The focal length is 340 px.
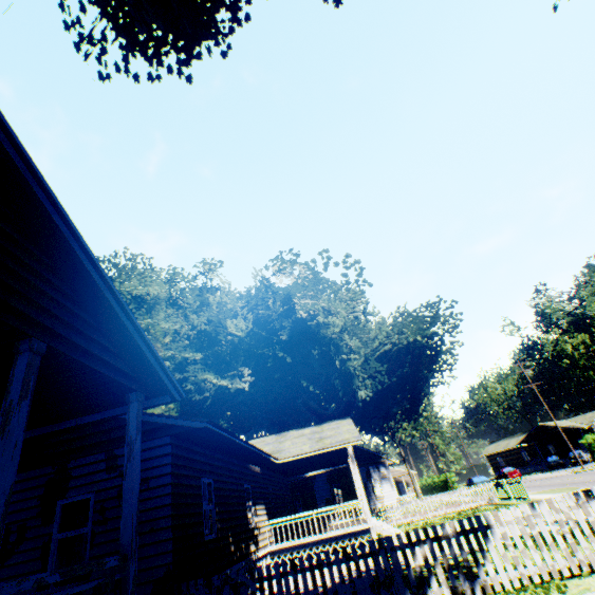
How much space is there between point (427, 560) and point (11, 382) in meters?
8.34

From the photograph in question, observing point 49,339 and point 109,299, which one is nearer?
point 49,339

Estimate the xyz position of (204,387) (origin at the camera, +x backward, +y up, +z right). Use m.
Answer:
(-23.98, -6.39, -6.65)

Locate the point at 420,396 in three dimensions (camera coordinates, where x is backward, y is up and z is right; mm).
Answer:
(-27828, -7928, 9734)

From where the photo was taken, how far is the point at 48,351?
4.43m

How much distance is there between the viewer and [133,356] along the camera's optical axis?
6.00 metres

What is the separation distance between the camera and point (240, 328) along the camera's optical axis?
25342 millimetres

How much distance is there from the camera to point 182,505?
8.93 meters

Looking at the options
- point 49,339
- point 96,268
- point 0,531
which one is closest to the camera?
point 0,531

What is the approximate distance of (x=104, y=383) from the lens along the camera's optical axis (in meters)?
5.62

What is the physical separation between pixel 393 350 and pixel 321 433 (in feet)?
30.8

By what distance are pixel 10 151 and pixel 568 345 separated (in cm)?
6713

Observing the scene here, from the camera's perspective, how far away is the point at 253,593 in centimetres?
745

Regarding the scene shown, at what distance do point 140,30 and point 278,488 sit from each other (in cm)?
2346

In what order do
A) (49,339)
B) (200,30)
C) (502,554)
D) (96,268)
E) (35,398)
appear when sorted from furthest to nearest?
(200,30), (502,554), (35,398), (96,268), (49,339)

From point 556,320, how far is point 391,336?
75.7m

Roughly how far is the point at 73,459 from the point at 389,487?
1264 inches

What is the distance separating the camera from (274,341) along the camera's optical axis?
89.7 ft

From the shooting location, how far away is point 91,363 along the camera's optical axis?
16.8 ft

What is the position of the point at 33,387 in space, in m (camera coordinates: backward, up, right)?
(-3.95, -1.08, -3.18)

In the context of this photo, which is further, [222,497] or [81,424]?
[222,497]

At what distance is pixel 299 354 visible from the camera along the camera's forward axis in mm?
25252
